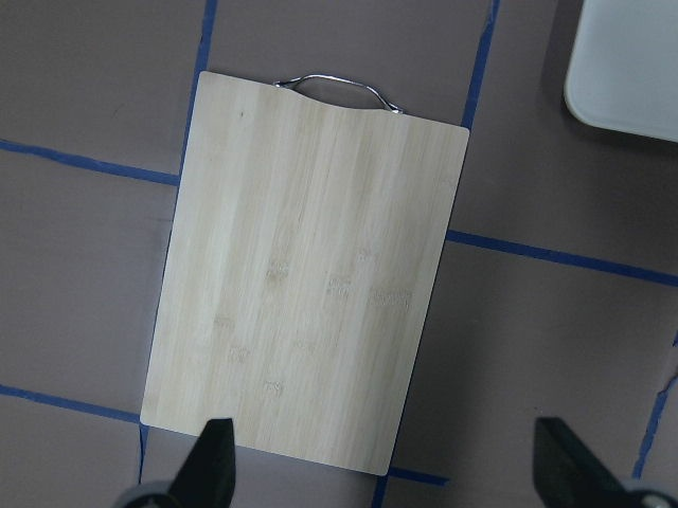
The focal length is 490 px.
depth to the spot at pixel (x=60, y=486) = 49 cm
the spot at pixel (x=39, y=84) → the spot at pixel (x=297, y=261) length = 28 cm
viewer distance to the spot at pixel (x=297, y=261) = 45 cm
